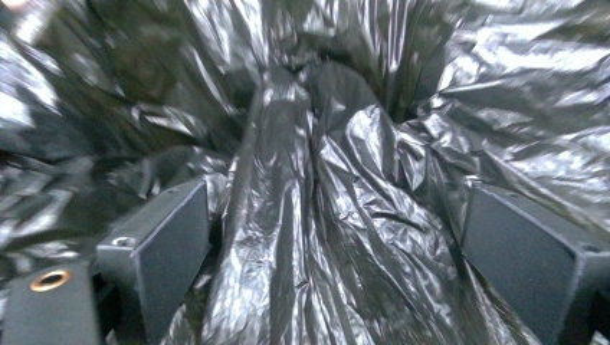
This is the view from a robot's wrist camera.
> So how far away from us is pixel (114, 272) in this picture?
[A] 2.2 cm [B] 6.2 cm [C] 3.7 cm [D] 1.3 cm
[B] 6.2 cm
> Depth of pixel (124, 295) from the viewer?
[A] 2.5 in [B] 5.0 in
[A] 2.5 in
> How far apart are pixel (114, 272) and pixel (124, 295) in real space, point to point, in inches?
0.2 in
